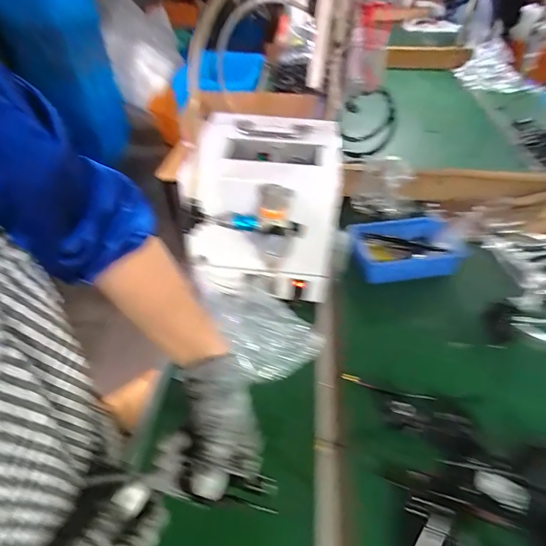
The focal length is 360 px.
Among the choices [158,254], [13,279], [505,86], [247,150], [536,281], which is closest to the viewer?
[13,279]

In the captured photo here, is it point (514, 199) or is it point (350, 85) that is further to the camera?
point (514, 199)

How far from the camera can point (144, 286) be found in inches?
14.75

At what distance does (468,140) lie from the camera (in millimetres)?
1210

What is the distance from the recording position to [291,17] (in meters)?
1.834

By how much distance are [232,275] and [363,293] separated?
0.259 meters

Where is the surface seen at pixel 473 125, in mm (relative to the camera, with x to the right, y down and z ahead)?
(701, -517, 1264)

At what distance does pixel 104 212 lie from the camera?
1.139 feet

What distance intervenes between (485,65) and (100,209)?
1.772 meters

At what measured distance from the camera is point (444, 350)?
61.9 cm

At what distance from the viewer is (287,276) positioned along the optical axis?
0.637 meters

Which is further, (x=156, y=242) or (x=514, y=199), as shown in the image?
(x=514, y=199)

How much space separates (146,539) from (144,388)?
1.918 feet

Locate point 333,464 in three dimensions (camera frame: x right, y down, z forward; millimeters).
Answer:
(81, 258, 485)

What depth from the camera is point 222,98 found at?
114.0 cm

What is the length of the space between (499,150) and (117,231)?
1.238 meters

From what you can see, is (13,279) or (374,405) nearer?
(13,279)

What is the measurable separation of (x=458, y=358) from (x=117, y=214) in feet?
1.849

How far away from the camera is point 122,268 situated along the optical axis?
374mm

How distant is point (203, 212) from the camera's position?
0.523m

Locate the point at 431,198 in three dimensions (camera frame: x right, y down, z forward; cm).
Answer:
(40.1, -18.8, 91.7)

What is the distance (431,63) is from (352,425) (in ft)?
5.514

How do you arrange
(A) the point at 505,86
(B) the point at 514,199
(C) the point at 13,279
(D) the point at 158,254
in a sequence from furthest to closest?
(A) the point at 505,86 → (B) the point at 514,199 → (D) the point at 158,254 → (C) the point at 13,279
